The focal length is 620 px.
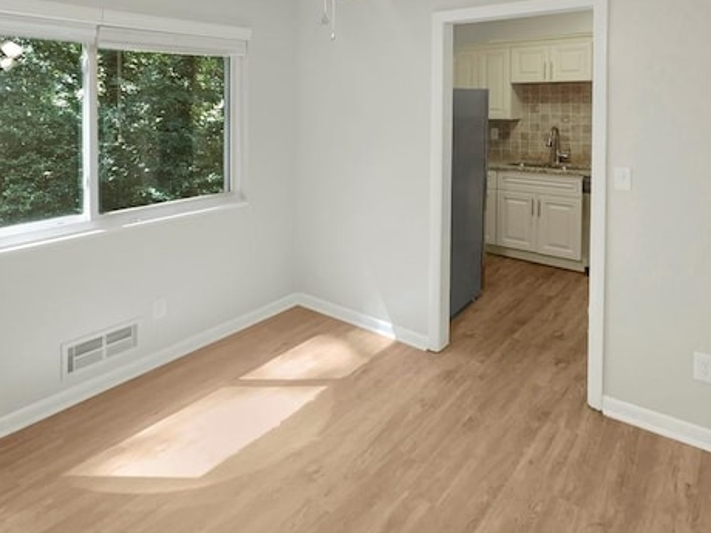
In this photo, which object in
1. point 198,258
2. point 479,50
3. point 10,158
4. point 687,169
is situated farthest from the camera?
point 479,50

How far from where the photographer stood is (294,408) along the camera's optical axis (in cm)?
332

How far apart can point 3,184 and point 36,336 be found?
78 cm

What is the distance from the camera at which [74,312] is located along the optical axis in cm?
342

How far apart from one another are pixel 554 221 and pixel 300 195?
2.59 metres

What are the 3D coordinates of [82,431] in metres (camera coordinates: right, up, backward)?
(-1.35, -0.82, -3.14)

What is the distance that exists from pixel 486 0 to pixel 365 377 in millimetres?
2257

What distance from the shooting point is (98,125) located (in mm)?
3579

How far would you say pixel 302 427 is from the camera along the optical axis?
123 inches

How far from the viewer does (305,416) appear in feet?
10.6

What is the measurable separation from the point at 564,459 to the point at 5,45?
331 cm

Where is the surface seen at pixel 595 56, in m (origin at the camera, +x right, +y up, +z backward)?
(1.17, 1.03, -2.96)

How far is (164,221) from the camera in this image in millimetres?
3889

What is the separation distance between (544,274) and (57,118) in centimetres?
422

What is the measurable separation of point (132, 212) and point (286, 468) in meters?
1.92

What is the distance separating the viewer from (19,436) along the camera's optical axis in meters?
3.11

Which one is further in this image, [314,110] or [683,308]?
[314,110]

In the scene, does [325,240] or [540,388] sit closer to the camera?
[540,388]

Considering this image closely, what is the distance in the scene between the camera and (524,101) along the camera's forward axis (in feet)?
21.2

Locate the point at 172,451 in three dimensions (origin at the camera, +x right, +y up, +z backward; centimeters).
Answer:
(-85, -87, -292)

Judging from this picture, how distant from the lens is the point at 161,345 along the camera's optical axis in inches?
155

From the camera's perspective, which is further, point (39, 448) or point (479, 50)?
point (479, 50)

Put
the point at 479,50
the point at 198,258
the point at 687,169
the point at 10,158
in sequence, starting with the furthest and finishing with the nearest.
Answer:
the point at 479,50 > the point at 198,258 > the point at 10,158 > the point at 687,169
